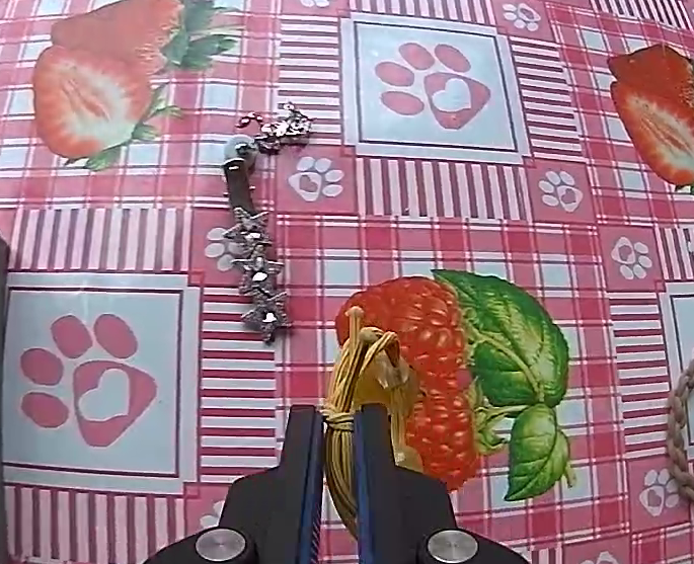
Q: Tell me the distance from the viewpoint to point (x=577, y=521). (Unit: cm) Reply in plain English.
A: From the lens, point (x=577, y=521) is about 20.5 centimetres away.
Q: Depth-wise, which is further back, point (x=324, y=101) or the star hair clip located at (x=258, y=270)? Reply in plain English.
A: Between point (x=324, y=101) and the star hair clip located at (x=258, y=270), the one lying at greater depth is point (x=324, y=101).
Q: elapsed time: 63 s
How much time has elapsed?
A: 63 seconds
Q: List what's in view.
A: A black two-jaw gripper, a yellowish corded item, a silver star-decorated accessory, a braided pinkish-beige loop at the right edge, and a tablecloth printed with fruit and paw prints.
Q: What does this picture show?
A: A black gripper holds a yellowish corded item over a pink patterned tablecloth, with a silver star-decorated hair accessory lying nearby.
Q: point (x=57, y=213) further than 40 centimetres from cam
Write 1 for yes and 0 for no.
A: 0
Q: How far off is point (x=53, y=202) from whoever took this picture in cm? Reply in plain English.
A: The image puts point (x=53, y=202) at a depth of 21.4 centimetres.
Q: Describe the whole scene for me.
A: The camera looks down at a pink checked tablecloth printed with strawberries, a raspberry and paw prints. The gripper's dark jaws are closed around a bundle of yellowish cord, and a shiny silver piece with stars lies flat further up. Part of a braided loop shows at the right edge.
